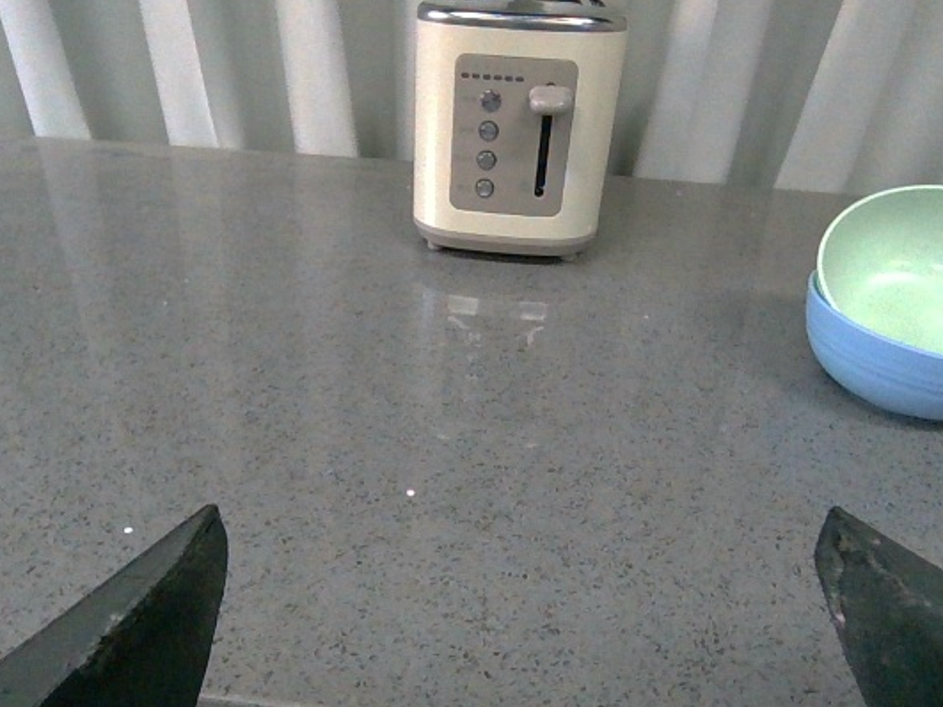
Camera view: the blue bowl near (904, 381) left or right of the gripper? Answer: right
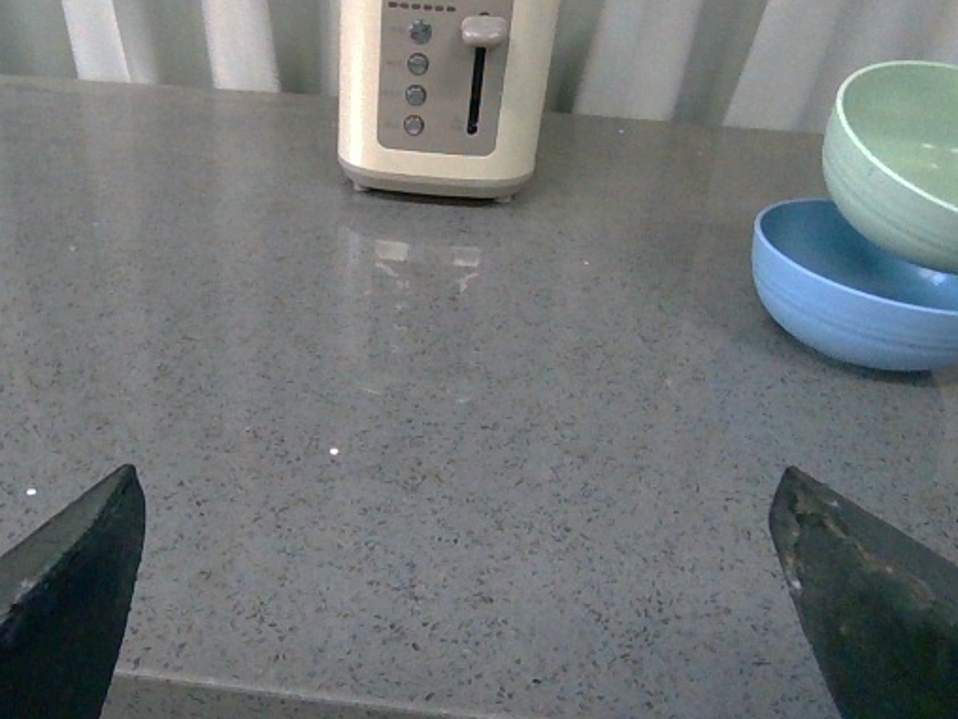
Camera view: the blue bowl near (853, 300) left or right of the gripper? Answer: right
